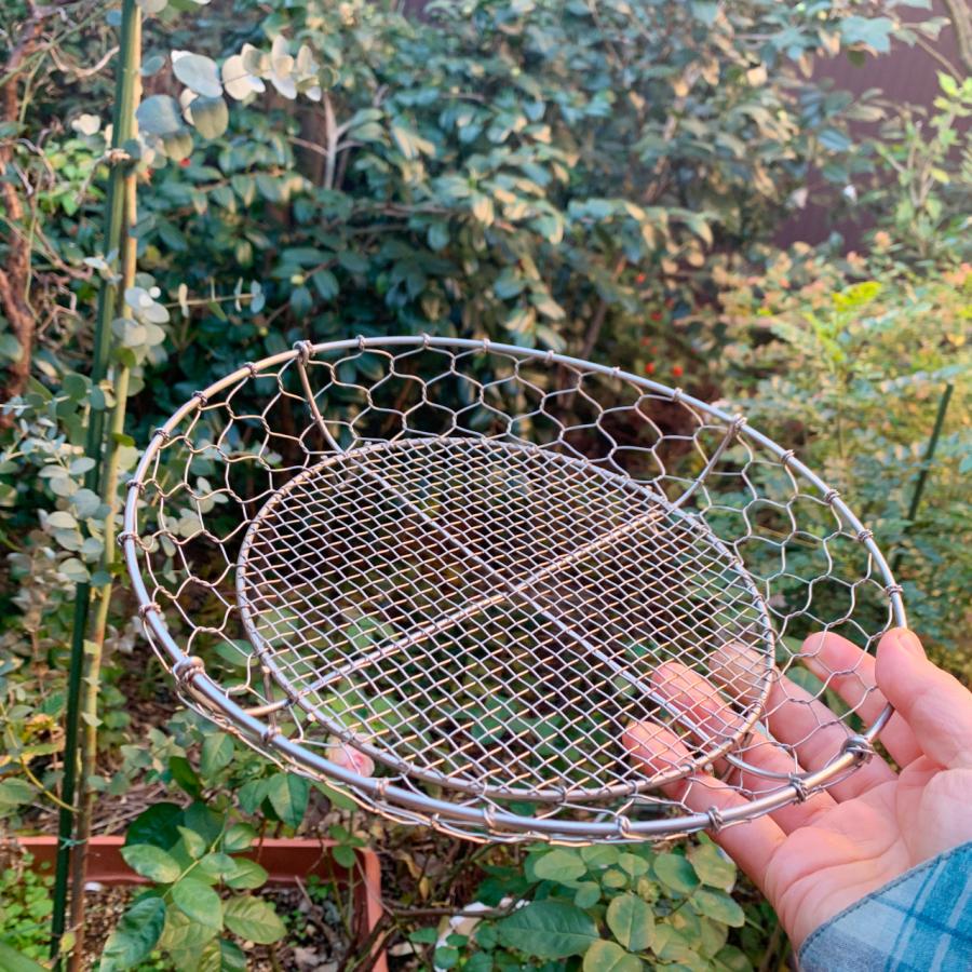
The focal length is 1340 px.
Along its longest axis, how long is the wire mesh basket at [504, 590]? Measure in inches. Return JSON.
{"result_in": 11.4}
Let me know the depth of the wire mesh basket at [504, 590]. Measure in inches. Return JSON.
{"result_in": 18.8}
